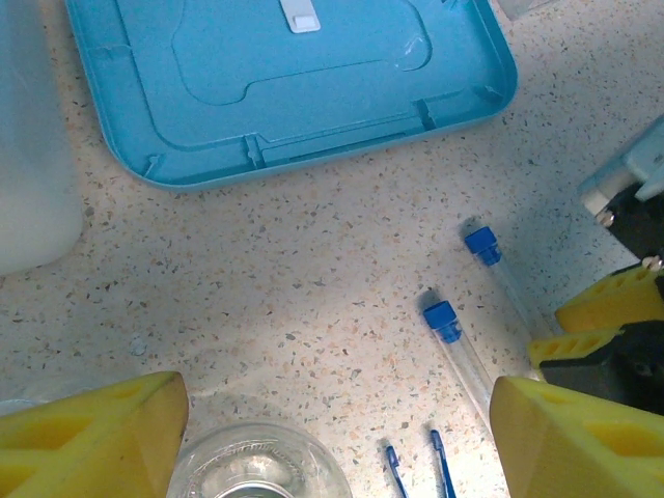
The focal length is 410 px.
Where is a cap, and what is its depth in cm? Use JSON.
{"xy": [480, 243], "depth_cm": 23.3}
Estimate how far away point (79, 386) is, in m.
0.18
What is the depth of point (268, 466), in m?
0.19
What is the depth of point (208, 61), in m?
0.23
